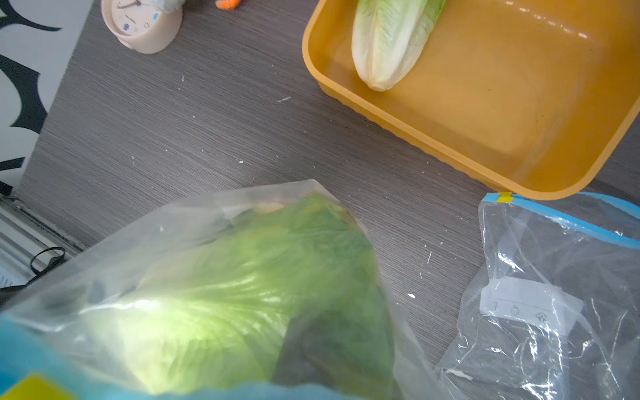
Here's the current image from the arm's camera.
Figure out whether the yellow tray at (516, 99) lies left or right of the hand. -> right
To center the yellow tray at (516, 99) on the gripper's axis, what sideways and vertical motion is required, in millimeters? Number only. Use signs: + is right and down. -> (271, -69)
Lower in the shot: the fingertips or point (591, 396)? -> point (591, 396)
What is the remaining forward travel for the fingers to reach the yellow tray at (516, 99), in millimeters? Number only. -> 258
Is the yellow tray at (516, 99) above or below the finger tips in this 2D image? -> above
